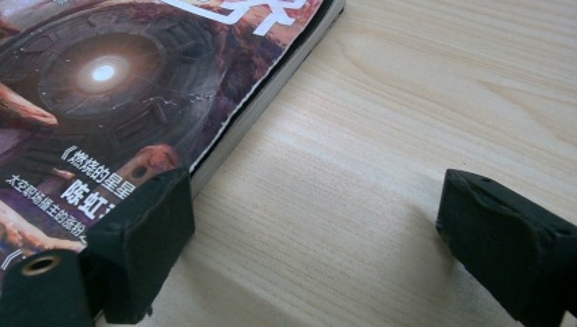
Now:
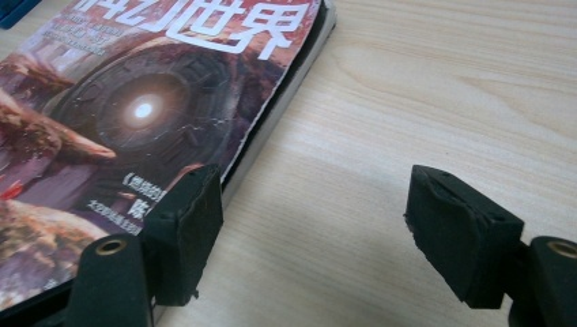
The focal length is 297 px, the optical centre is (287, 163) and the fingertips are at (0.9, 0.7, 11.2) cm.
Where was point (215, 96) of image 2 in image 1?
[196, 67]
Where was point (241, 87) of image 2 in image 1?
[229, 62]
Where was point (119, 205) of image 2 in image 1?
[50, 184]
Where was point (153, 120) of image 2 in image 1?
[115, 86]
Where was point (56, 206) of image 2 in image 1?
out of view
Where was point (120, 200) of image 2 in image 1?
[53, 179]
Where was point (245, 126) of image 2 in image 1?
[229, 106]
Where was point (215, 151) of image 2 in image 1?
[188, 132]
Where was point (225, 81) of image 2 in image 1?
[210, 52]
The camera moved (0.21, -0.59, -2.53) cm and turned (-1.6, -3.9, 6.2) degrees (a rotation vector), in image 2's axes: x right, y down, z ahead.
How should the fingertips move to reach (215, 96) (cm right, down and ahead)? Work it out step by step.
In image 1: (196, 67)
Lens distortion: small
Without the rotation = (196, 67) rotated by (1.6, 3.9, -6.2) degrees = (207, 69)
Disparity in y = 69 - 96 = -27 px
Pixels from centre = 69 - 163 = -94 px
Depth = (focal length * move down - pixels from centre * move ahead) / disparity = (297 * (-0.59) - (-94) * (-2.53)) / (-27) = (-175.23 - 237.82) / (-27) = -413.05 / (-27) = 15.3 cm
Right of the camera = (x - centre x) * depth / focal length = (215 - 287) * 15.3 / 297 = -3.7 cm
Down from the camera = (y - centre y) * depth / focal length = (96 - 163) * 15.3 / 297 = -3.5 cm
From the fingertips = (right, down, depth) - fingertips = (-3.7, -3.5, 15.3) - (0.9, 0.7, 11.2) = (-4.6, -4.2, 4.1) cm
Between the fingers? no
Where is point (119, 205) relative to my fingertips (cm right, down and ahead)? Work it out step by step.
In image 1: (50, 184)
Lens distortion: small
Without the rotation = (50, 184) rotated by (1.6, 3.9, -6.2) degrees = (85, 198)
Disparity in x = 85 - 119 = -34 px
Pixels from centre = 85 - 287 = -202 px
Depth = (focal length * move right - pixels from centre * move ahead) / disparity = (297 * 0.21 - (-202) * (-2.53)) / (-34) = (62.37 - 511.06) / (-34) = -448.69 / (-34) = 13.2 cm
Right of the camera = (x - centre x) * depth / focal length = (119 - 287) * 13.2 / 297 = -7.5 cm
Down from the camera = (y - centre y) * depth / focal length = (205 - 163) * 13.2 / 297 = 1.9 cm
From the fingertips = (right, down, depth) - fingertips = (-7.5, 1.9, 13.2) - (0.9, 0.7, 11.2) = (-8.4, 1.2, 2.0) cm
Between the fingers? no
